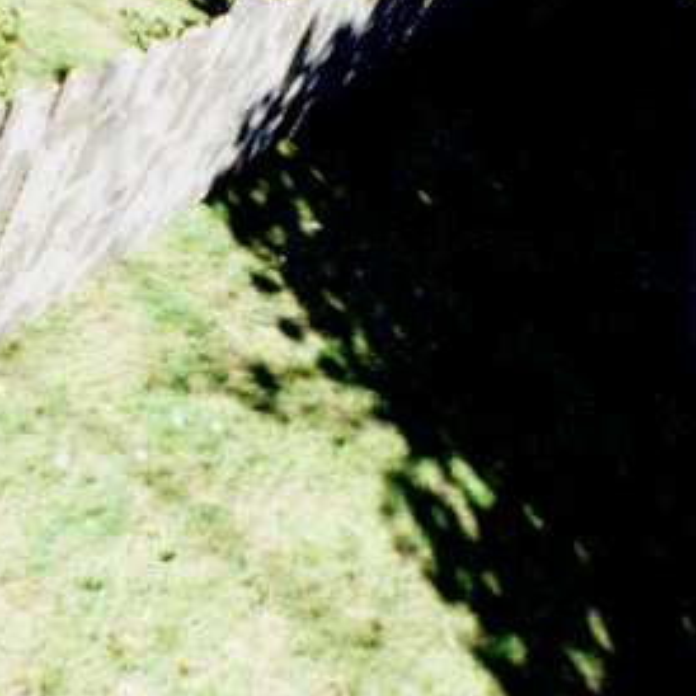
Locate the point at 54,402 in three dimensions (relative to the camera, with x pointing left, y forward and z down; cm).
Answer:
(161, 424, 30)

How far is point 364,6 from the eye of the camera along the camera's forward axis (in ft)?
20.8

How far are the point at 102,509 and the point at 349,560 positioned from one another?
1491 mm

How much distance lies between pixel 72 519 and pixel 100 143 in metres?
1.83

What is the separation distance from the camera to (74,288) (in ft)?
15.3

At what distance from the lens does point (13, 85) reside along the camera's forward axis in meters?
5.82

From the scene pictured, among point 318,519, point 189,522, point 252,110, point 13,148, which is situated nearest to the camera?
point 13,148

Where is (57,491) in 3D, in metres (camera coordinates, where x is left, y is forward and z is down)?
(1.47, 3.92, 0.72)

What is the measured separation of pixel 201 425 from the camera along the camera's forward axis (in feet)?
15.6

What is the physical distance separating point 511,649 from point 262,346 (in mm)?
2328

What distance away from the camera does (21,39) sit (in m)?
6.19

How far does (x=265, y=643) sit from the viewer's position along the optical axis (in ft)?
13.5

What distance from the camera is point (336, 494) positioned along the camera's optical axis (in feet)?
16.6

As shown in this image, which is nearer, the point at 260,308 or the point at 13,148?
the point at 13,148

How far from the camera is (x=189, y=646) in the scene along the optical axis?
386cm

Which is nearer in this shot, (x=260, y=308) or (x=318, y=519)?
(x=318, y=519)

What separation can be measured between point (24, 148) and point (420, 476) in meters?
3.62

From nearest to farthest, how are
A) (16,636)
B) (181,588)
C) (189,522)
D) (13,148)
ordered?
1. (13,148)
2. (16,636)
3. (181,588)
4. (189,522)

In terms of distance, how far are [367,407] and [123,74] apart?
3.20 metres

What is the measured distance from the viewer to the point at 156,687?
3641 mm

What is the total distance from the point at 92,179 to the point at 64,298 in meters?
1.28

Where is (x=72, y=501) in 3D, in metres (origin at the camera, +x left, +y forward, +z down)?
(1.39, 3.94, 0.77)

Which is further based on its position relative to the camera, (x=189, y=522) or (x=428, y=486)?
(x=428, y=486)
